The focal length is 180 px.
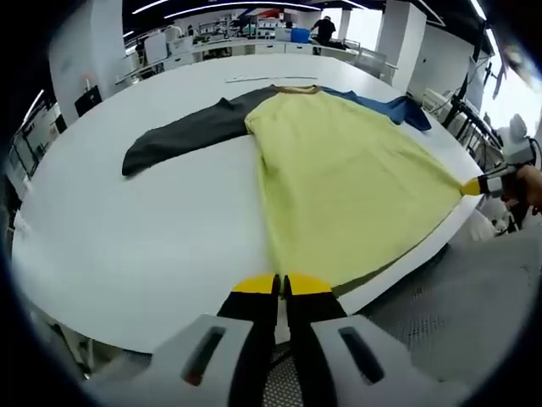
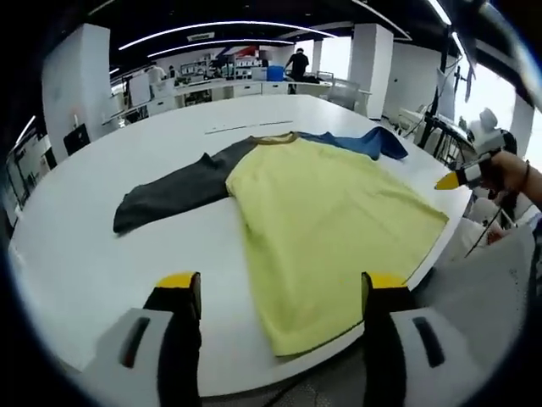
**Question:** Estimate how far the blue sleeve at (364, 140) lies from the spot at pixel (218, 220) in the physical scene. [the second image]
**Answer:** 46.8 cm

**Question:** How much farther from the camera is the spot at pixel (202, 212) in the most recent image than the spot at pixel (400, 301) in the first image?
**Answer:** 12.8 cm

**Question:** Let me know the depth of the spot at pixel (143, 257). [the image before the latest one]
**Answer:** 13.9 cm

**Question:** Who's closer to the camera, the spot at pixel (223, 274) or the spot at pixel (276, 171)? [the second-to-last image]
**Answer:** the spot at pixel (223, 274)

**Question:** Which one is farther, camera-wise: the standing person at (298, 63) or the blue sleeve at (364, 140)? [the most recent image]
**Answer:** the standing person

